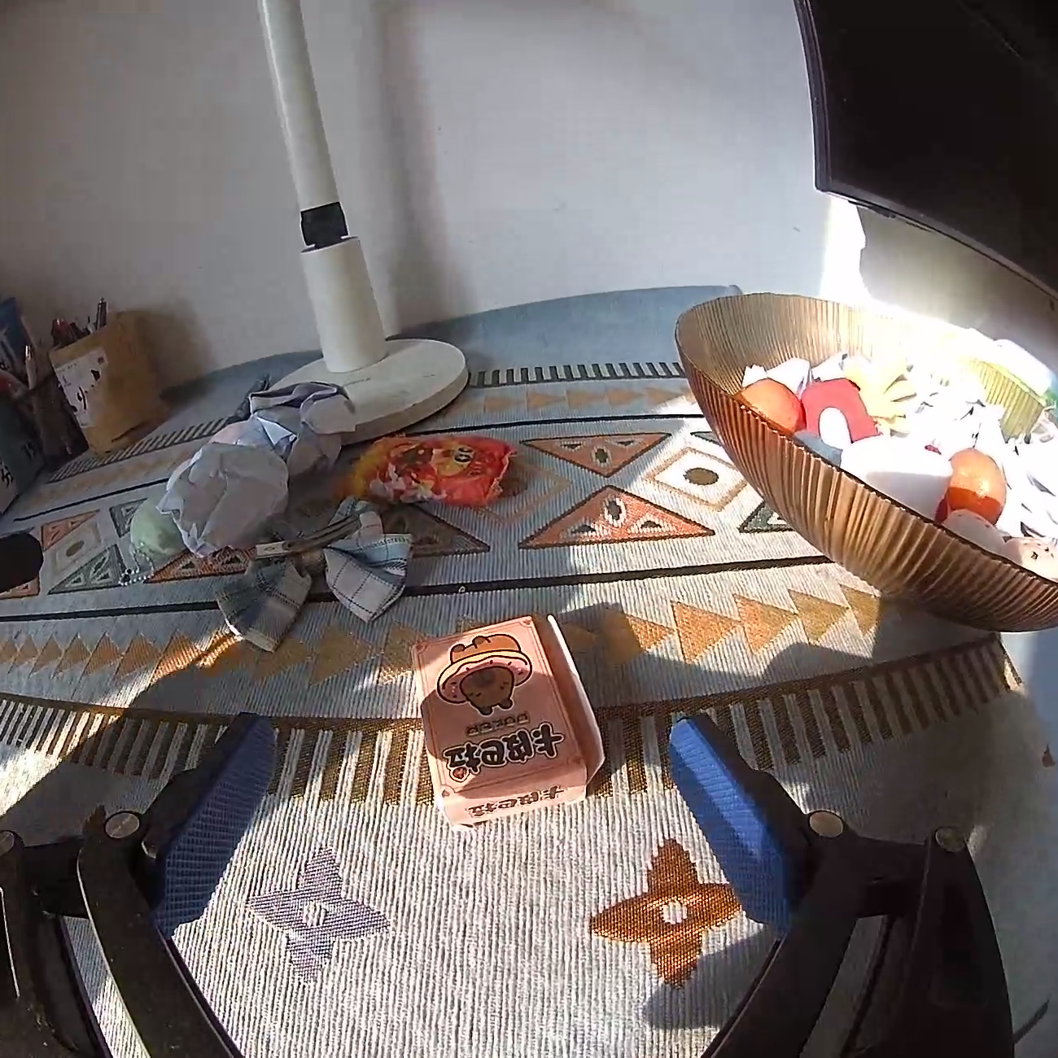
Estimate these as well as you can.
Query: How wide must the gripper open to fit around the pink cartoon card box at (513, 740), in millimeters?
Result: Around 47 mm.
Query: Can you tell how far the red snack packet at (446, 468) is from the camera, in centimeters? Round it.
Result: Around 23 cm.
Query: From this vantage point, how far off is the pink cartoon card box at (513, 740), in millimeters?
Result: Around 130 mm.
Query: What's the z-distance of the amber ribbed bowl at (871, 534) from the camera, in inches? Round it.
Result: Around 5 in.
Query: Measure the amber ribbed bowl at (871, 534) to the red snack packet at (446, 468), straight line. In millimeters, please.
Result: Around 177 mm.
